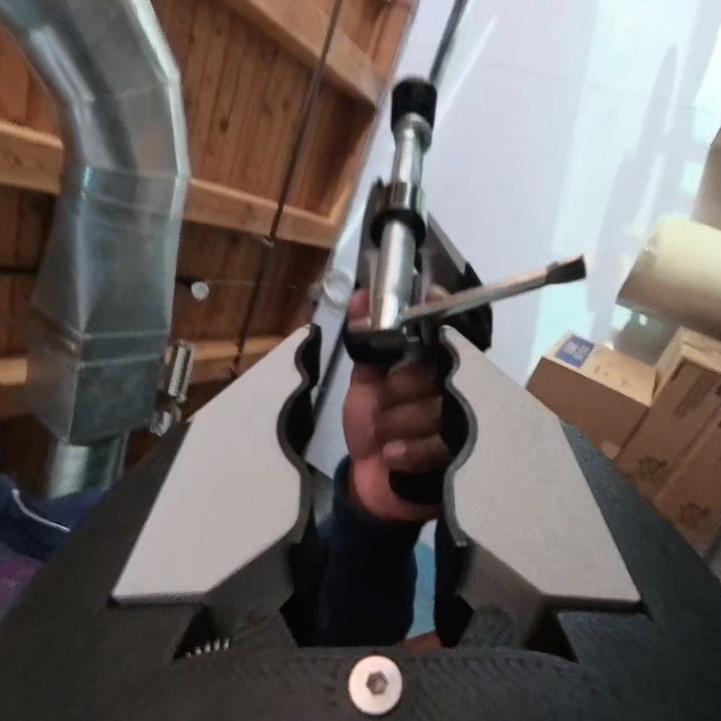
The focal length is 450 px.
the sliding bar handle at (498, 293) distance from viewpoint - 16 cm
farther from lens, the silver duct at (112, 196) or the spot at (68, 489) - The spot at (68, 489)
the sliding bar handle at (498, 293) → the cream cylinder at (715, 289) length - 285 cm
the cream cylinder at (715, 289) range from camera - 233 cm
